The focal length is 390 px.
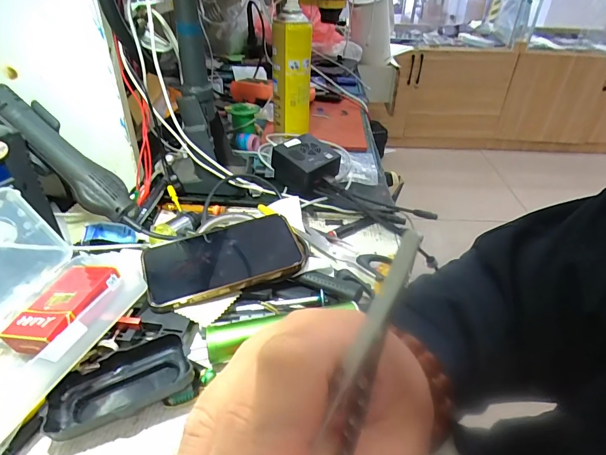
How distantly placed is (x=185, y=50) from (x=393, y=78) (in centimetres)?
99.8

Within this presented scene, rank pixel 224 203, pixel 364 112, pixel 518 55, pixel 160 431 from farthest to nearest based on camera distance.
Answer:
pixel 518 55 → pixel 364 112 → pixel 224 203 → pixel 160 431

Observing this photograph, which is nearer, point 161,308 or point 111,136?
point 161,308

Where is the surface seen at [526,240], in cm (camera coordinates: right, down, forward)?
(19.5, 1.1, 34.3)

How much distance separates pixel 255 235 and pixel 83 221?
9.87 inches

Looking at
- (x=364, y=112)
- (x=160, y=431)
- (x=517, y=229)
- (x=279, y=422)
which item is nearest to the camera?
(x=279, y=422)

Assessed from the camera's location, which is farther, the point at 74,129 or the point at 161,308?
the point at 74,129

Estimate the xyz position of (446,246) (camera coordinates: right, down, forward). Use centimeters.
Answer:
(72.9, 9.8, 200.5)

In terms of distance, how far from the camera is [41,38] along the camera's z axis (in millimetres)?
448

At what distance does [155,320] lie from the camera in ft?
1.232

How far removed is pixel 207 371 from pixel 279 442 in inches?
10.04

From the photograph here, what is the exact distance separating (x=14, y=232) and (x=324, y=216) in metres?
0.367

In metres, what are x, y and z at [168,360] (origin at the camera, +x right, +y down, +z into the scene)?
(-0.117, 0.116, 0.343)

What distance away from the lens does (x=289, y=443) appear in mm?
108

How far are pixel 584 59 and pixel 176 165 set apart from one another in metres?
2.476

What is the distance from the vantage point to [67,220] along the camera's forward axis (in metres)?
0.528

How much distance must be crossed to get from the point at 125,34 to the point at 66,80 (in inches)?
3.57

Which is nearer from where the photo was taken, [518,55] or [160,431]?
[160,431]

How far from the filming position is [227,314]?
40.0cm

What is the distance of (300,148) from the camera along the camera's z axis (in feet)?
1.921

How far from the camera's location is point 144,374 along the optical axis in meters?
0.339

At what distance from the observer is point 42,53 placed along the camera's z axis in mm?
458

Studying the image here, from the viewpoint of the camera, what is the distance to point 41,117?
434 mm
